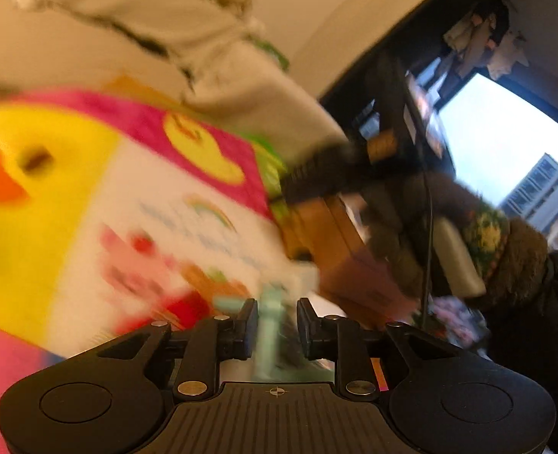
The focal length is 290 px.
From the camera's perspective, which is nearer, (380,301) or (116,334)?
(116,334)

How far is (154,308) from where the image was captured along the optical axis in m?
0.142

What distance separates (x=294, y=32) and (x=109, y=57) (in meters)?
0.884

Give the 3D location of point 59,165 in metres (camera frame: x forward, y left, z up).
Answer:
(0.148, 0.148, 0.043)

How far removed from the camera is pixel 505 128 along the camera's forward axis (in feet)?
6.076

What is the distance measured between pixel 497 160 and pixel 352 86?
1936mm

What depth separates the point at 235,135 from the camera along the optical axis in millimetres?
456

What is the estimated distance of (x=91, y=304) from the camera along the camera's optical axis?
4.52 inches

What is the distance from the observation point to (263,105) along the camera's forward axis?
0.457 m

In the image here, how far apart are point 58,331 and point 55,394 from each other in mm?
66

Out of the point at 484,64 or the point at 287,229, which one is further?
the point at 484,64

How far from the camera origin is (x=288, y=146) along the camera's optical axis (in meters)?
0.520

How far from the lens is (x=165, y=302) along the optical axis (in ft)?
0.495

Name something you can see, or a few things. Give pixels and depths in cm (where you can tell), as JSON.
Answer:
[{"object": "white block", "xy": [305, 274]}, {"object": "colourful duck mat", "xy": [84, 197], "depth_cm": 15.1}, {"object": "bright window", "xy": [504, 144]}]

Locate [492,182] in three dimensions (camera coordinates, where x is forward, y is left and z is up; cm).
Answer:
(192.2, -182.8, 39.9)

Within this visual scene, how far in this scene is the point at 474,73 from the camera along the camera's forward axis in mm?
2137

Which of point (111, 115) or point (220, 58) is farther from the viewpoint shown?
point (220, 58)

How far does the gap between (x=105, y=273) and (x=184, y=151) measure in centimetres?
19.0
